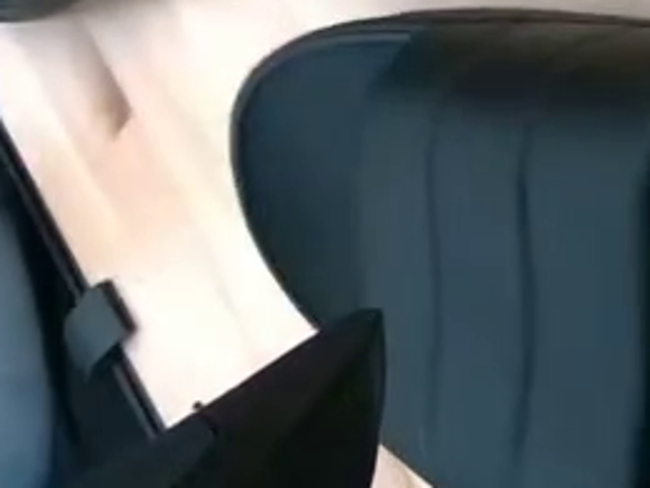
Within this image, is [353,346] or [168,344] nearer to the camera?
[353,346]

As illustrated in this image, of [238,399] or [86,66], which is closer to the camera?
[238,399]

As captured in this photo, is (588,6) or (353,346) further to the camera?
(588,6)

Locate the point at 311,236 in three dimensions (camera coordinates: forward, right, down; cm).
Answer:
(25.1, -0.3, -0.3)

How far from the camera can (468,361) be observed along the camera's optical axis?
6.86 inches

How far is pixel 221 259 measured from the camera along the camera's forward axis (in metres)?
0.313

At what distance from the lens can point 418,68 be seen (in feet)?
0.577

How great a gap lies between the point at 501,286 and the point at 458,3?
0.260ft

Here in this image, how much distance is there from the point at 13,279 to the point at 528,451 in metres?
0.698

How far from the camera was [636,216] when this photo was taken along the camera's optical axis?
13.3 centimetres

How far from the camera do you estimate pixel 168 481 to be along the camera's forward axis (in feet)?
0.213

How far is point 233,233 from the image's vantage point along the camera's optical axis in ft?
0.991

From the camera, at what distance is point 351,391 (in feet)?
0.288

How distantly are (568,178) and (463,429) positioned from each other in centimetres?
6.7

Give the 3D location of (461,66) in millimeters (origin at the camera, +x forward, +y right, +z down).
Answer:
(167, 29, -38)

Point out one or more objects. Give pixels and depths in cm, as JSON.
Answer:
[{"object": "strap", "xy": [428, 223], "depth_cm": 17.3}]

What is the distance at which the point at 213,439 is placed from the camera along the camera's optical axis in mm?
71

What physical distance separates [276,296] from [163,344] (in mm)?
89
